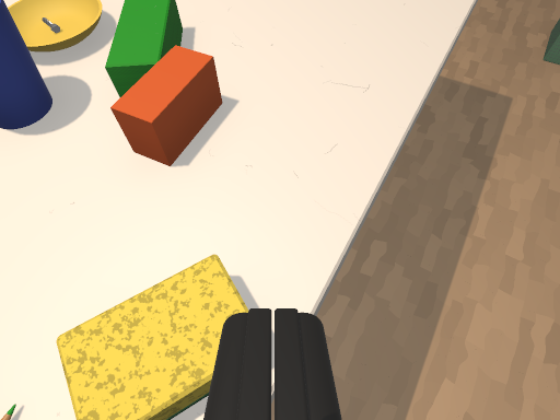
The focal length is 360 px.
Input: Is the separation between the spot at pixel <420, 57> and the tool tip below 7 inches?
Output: No
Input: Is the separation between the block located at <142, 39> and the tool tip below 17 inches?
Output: Yes
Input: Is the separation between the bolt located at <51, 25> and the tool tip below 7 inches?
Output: No
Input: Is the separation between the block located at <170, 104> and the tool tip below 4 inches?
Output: No
